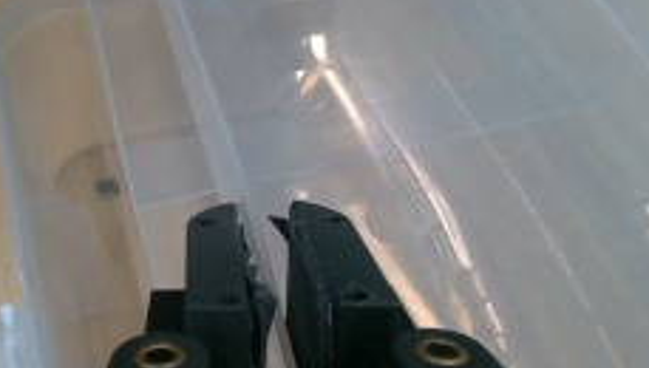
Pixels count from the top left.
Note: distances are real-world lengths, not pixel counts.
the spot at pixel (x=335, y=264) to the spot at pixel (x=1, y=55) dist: 18.9 cm.
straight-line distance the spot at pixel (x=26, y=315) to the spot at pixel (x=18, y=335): 0.6 cm.
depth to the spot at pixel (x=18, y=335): 15.9 cm.
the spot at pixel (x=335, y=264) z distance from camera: 8.5 cm.
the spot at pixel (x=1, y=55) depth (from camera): 21.6 cm.
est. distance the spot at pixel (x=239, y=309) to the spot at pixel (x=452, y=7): 20.3 cm.
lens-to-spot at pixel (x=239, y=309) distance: 7.7 cm.
